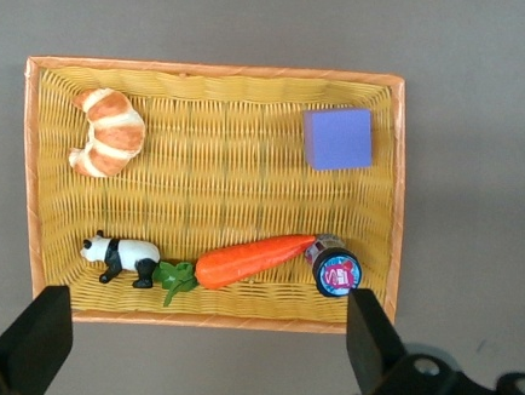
forward reach from the gripper tips to the yellow-orange tray seen at column 46, row 171 ... 34.6 cm
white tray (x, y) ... not in view
